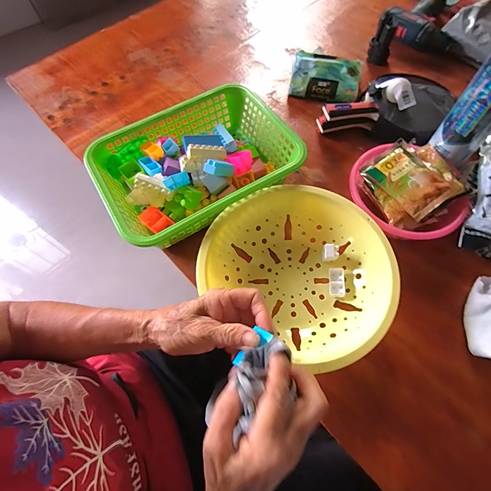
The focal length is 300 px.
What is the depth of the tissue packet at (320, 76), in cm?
59.5
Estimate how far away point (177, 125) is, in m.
0.447
